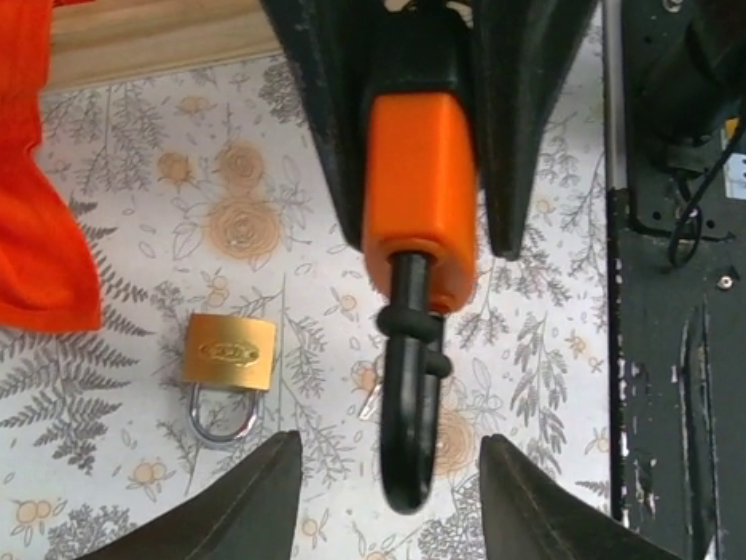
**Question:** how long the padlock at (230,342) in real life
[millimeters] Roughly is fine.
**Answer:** 71 mm end to end.

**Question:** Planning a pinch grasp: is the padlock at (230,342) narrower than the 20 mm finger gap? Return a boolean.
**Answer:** false

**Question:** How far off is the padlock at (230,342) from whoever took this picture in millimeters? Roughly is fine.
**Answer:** The camera is 377 mm from the padlock at (230,342).

